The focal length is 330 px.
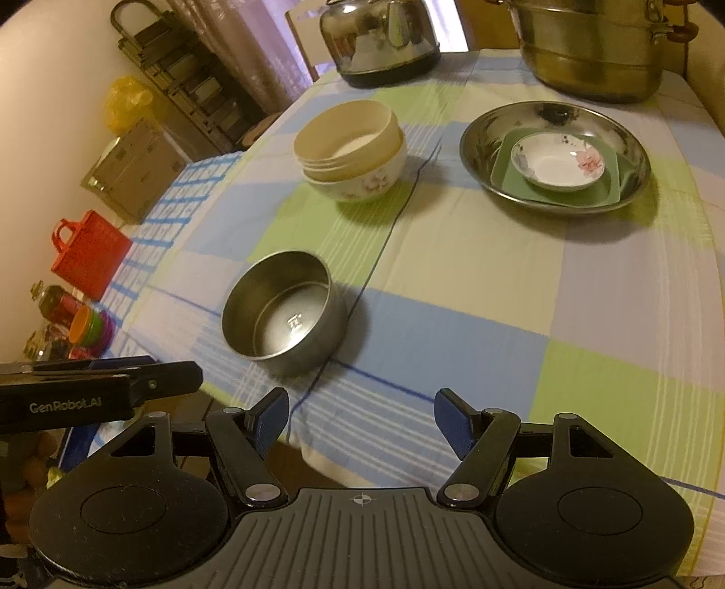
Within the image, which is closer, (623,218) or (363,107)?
(623,218)

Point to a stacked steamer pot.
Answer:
(589,44)

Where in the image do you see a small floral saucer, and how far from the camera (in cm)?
[557, 165], 29.1 cm

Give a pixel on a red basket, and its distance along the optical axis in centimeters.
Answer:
(88, 253), 111.7 centimeters

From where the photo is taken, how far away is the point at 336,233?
1.186ft

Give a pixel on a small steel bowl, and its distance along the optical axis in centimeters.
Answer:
(282, 312), 32.0 centimeters

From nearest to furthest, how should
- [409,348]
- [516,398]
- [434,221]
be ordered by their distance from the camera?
1. [516,398]
2. [409,348]
3. [434,221]

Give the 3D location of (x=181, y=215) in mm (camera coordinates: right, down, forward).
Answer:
(-699, -388, 1174)

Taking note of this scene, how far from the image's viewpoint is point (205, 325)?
35.3 centimetres

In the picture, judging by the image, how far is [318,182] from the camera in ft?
1.071

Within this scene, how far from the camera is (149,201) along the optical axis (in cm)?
139.3

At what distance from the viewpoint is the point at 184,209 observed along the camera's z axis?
120.1 centimetres

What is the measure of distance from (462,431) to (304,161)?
31.0cm

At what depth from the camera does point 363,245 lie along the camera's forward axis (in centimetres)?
33.8

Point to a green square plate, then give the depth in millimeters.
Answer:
(512, 181), 298 millimeters

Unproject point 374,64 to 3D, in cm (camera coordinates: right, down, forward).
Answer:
(3.2, -46.2, 50.3)

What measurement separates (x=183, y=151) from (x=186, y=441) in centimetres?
217.0

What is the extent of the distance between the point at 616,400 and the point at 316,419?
22.5 centimetres

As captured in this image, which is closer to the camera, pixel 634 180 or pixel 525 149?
pixel 634 180

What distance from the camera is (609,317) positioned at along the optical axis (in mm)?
203

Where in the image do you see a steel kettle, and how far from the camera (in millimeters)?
(380, 41), 461 millimeters

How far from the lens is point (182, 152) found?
66.70 inches

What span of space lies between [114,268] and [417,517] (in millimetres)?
1647
